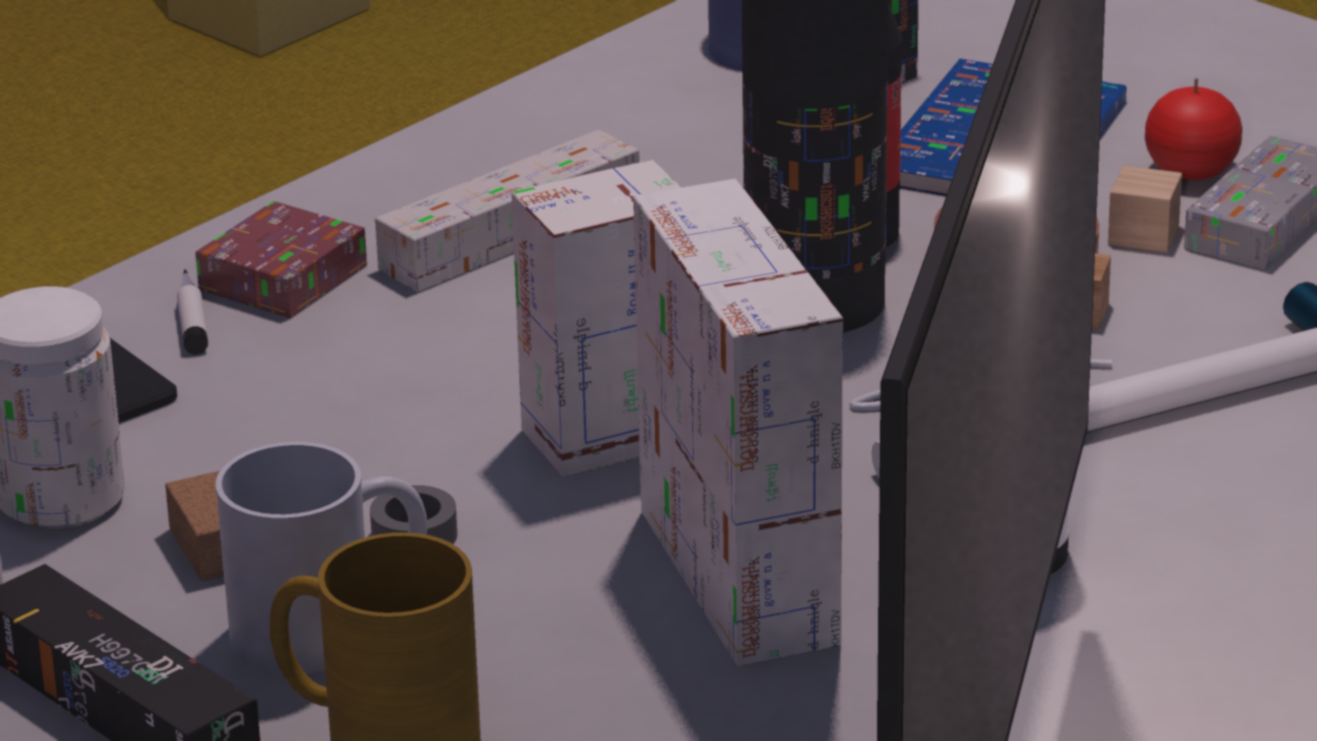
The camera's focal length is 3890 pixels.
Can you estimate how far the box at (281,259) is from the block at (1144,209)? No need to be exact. 0.5 m.
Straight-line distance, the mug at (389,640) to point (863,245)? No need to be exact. 0.6 m.
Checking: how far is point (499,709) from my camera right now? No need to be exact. 2.1 m.
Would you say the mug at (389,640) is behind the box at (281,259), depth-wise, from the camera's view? No.
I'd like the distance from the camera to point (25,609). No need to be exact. 2.1 m.
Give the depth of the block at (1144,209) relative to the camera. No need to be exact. 2.5 m.
